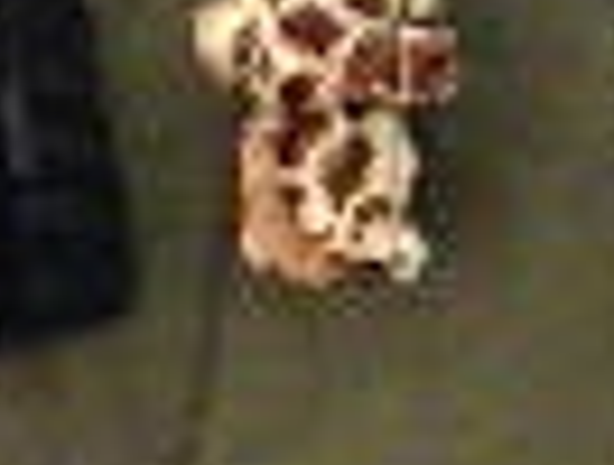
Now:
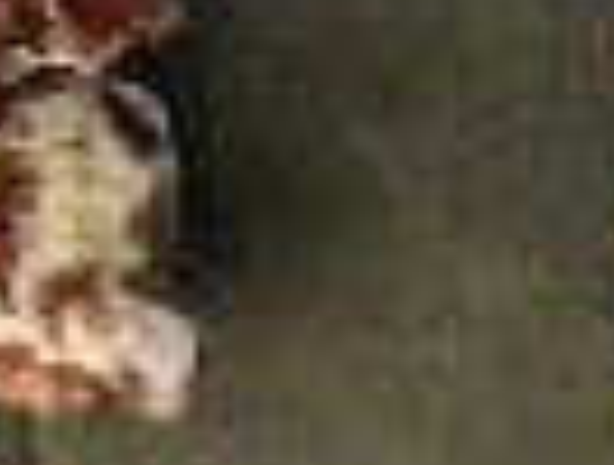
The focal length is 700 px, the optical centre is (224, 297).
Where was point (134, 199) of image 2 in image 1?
[411, 172]
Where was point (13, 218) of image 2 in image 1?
[362, 169]
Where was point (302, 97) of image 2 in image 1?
[474, 142]
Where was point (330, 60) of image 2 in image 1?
[493, 126]
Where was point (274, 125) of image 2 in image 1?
[454, 153]
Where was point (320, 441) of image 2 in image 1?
[447, 330]
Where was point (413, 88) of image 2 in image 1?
[535, 150]
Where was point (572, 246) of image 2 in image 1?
[600, 240]
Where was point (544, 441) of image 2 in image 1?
[572, 336]
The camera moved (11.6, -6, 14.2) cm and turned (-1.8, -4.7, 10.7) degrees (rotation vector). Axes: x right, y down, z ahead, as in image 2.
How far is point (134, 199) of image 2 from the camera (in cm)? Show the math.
In image 1: (411, 172)
Lens distortion: small
With the camera's turn undone = (411, 172) rotated by (1.8, 4.7, -10.7) degrees = (446, 107)
Shift in x = 446 - 134 = 312 px
Pixels from centre = 446 - 224 = 222 px
Depth = (focal length * move right - pixels from centre * move ahead) / shift = (700 * 11.6 - 222 * 14.2) / 312 = (8120 - 3152.4) / 312 = 4967.6 / 312 = 15.9 cm
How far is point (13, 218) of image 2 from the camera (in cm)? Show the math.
In image 1: (362, 169)
Lens distortion: small
With the camera's turn undone = (362, 169) rotated by (1.8, 4.7, -10.7) degrees = (394, 114)
Shift in x = 394 - 13 = 381 px
Pixels from centre = 394 - 224 = 170 px
Depth = (focal length * move right - pixels from centre * move ahead) / shift = (700 * 11.6 - 170 * 14.2) / 381 = (8120 - 2414) / 381 = 5706 / 381 = 15.0 cm
